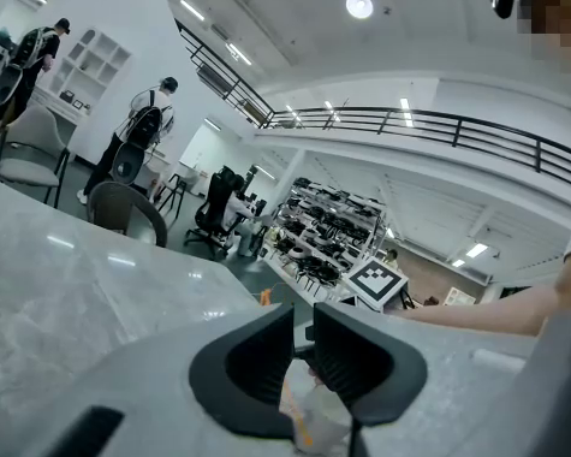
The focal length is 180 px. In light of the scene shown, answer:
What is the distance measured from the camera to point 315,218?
3.09m

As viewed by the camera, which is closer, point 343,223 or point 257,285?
point 257,285

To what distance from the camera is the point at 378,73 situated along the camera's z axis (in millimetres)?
3190

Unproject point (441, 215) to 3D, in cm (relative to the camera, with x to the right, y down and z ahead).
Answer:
(339.5, -22.4, 313.3)

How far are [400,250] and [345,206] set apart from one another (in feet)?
17.48

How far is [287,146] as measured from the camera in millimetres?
4000

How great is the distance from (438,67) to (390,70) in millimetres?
1114

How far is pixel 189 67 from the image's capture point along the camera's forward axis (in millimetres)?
2353

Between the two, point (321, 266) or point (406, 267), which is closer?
point (321, 266)

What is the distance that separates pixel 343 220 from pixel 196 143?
508.3 centimetres

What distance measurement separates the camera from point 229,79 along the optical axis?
4.41 meters

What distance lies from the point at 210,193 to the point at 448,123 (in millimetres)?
3899

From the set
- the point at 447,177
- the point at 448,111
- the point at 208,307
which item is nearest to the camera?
the point at 208,307

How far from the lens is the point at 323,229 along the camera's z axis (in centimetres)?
306.2

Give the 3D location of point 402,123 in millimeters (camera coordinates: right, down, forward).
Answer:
(2147, -1950, 2640)

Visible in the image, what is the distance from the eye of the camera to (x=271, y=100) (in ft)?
24.38

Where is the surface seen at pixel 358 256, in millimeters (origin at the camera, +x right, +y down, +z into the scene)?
(1028, 412, 2426)

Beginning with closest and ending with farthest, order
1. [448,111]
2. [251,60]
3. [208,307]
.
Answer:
[208,307]
[448,111]
[251,60]

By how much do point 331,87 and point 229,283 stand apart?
7028 mm

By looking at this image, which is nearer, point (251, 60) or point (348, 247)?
point (348, 247)

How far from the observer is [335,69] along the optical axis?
394.2 centimetres

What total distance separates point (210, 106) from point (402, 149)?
352.8 centimetres

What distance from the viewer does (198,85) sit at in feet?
8.67
